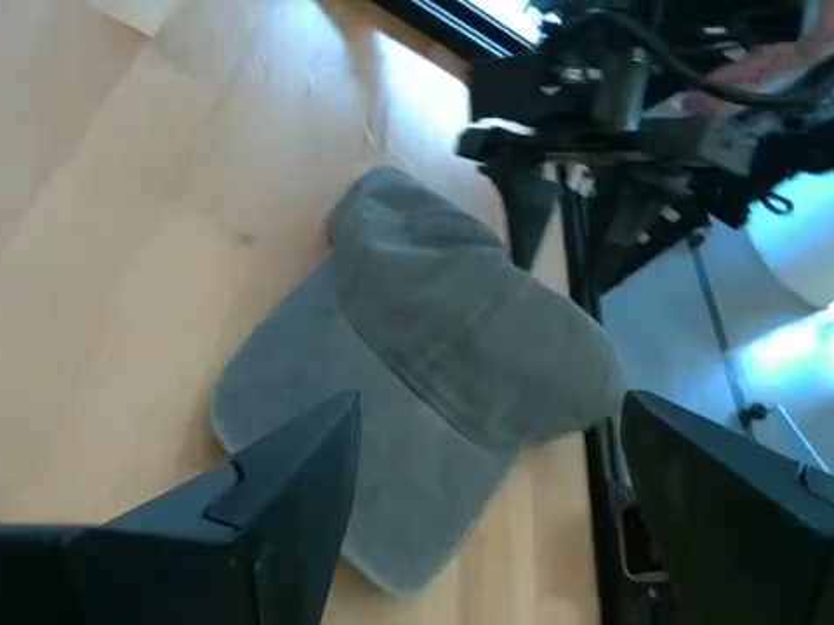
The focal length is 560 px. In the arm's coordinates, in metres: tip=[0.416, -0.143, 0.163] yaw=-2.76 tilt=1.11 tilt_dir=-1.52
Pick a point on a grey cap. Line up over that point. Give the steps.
Grey cap: pixel (419, 372)
Spot straight below the gripper: (223, 581)
Offset right in the image ≈ 0.052 m
Offset up in the image ≈ 0.082 m
Image right, in the arm's axes = (cos(yaw), sin(yaw)) = (cos(-2.76), sin(-2.76)) = (-0.928, -0.372)
Image up, in the arm's axes = (-sin(yaw), cos(yaw)) = (0.372, -0.928)
Move = offset right · image right + offset up · image up = 0.052 · (-0.928, -0.372) + 0.082 · (0.372, -0.928) = (-0.018, -0.095) m
New position = tip + move = (0.416, -0.143) + (-0.018, -0.095) = (0.398, -0.238) m
Length of the move = √((-0.018)² + (-0.095)²) = 0.097 m
Lined up before moving (within 0.02 m)? 0.097 ≥ 0.02, so no
